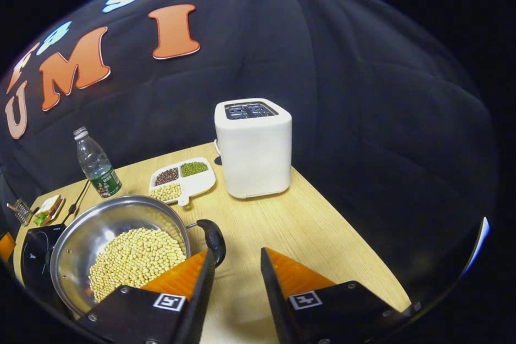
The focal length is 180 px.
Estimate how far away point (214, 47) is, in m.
0.451
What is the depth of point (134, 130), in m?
0.534
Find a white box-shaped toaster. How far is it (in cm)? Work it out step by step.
Pixel: (256, 148)
Opposite edges: (218, 150), (292, 146)
Size in pixels = sqrt((292 - 218)^2 + (150 - 146)^2) = 74 px
Real size: about 11.2 cm
Distance from the camera = focal length * real size / size in pixels = 180 * 11.2 / 74 = 27.2 cm
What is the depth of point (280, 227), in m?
0.247
